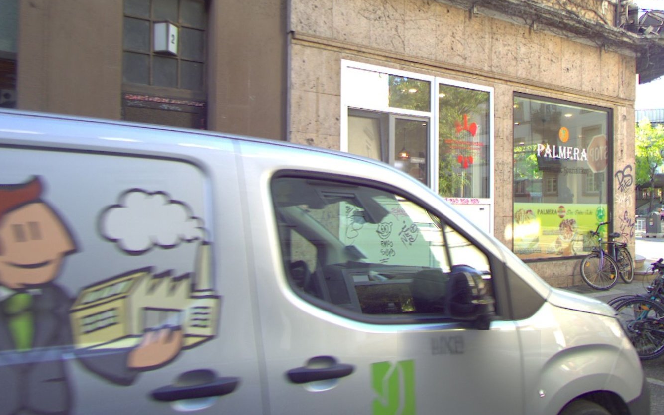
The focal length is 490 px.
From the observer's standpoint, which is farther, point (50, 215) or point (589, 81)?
point (589, 81)

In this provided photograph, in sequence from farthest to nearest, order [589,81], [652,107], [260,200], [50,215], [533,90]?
[652,107]
[589,81]
[533,90]
[260,200]
[50,215]

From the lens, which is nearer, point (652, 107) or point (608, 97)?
point (608, 97)

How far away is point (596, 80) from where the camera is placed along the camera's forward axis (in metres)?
9.24

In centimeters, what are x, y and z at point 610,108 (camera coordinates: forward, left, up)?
(946, -546, 186)

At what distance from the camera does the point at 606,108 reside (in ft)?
30.9

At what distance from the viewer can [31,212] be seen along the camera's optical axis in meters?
1.31

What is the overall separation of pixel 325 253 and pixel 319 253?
44 mm

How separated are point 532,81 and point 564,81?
838 millimetres

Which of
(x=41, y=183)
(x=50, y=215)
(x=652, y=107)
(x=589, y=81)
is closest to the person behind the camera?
(x=41, y=183)

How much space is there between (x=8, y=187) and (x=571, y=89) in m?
9.46

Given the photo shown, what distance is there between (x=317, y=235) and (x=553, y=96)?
703 centimetres

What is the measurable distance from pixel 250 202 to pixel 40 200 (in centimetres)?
55

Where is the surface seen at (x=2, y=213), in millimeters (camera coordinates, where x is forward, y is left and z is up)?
(1263, 837, -15)

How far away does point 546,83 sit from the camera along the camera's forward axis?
8436 millimetres

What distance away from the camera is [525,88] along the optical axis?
27.1 ft

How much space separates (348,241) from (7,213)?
7.79 ft

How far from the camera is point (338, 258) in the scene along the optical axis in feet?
11.2

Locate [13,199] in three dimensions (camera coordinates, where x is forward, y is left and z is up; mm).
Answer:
(1219, 782, 19)

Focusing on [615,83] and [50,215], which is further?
[615,83]

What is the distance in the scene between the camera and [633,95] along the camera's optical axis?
10068mm

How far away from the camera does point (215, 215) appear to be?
4.89 feet

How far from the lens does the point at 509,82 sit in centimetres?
807
